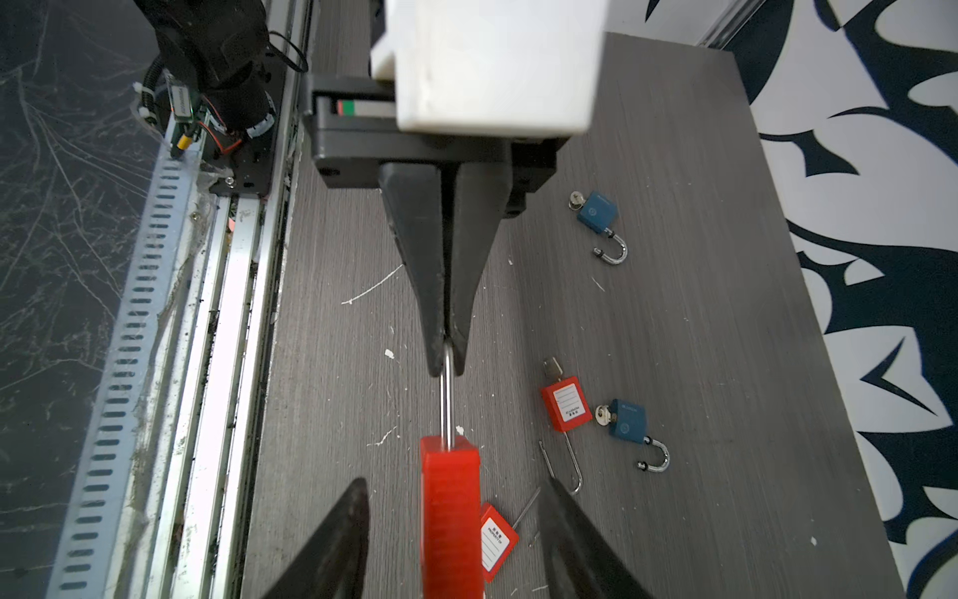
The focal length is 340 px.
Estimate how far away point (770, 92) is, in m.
0.56
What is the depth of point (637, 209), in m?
0.48
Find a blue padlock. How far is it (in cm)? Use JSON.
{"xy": [623, 417], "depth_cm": 36.9}
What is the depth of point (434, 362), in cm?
13.9
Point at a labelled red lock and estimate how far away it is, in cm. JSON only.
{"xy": [450, 545], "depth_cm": 11.4}
